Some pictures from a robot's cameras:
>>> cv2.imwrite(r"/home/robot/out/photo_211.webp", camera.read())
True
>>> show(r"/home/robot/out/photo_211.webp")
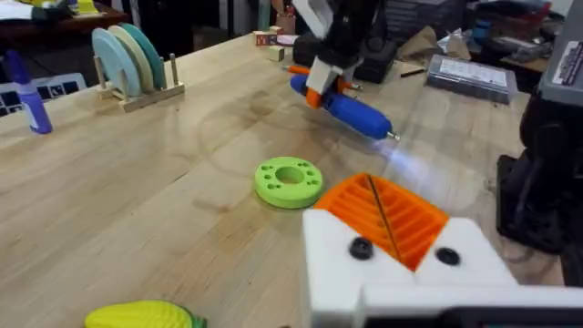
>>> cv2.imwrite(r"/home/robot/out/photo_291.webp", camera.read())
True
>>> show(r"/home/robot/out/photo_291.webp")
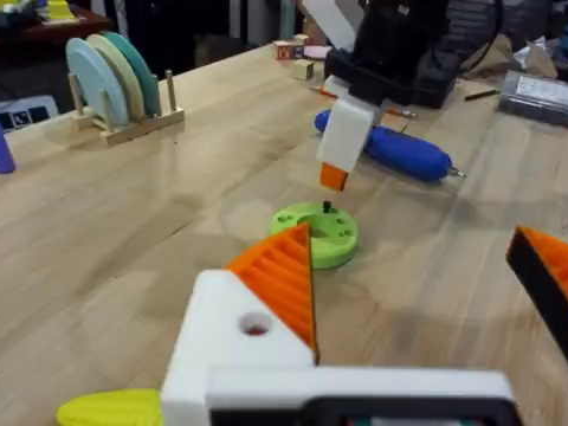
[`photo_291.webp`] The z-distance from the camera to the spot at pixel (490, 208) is 51.2 centimeters.
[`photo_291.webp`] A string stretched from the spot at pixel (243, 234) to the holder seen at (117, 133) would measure 25.6 centimeters.
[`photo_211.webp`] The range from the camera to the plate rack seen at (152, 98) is 58.7 centimeters.
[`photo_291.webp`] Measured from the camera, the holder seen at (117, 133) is 58.3 centimeters away.
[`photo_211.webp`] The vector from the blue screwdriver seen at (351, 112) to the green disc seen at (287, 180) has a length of 18.9 centimeters.
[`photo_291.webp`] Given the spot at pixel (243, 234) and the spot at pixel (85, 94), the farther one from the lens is the spot at pixel (85, 94).
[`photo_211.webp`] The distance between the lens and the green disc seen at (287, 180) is 44.7 centimeters.
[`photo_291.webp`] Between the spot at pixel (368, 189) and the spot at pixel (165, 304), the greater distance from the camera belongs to the spot at pixel (368, 189).
